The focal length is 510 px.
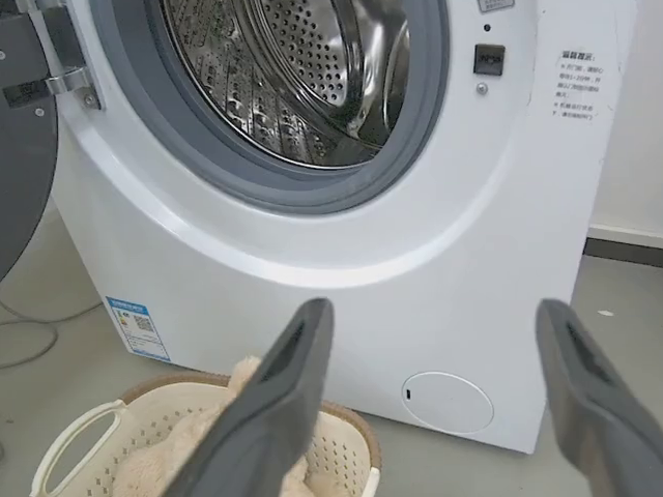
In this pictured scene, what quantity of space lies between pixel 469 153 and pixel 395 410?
1.175ft

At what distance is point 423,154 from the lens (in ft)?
1.475

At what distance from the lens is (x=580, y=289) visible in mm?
863

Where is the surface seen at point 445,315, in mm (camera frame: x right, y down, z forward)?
(118, 68, 510)

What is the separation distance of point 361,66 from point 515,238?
496 millimetres

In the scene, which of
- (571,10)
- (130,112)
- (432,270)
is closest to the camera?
(571,10)

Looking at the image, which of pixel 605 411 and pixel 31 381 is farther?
pixel 31 381

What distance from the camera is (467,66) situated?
391 millimetres

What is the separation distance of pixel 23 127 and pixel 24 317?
566 millimetres

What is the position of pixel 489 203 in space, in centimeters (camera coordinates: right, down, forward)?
(13.5, -4.0, 42.2)

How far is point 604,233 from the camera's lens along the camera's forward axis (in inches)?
34.99

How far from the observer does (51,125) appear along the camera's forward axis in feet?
1.833

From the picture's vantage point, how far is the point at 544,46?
0.339 meters

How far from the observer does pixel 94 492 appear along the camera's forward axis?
537mm

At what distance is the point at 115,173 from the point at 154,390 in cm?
24.4

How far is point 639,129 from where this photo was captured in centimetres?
78.0

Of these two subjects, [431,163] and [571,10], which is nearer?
[571,10]

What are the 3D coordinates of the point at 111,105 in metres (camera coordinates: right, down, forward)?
(-0.222, -0.147, 0.578)

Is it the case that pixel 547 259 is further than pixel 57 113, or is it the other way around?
pixel 57 113

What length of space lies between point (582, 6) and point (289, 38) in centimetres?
52.1

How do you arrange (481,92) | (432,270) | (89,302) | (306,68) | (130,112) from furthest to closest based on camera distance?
(89,302) > (306,68) > (130,112) > (432,270) > (481,92)

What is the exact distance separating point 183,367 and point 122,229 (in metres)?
0.270

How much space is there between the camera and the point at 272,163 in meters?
0.579
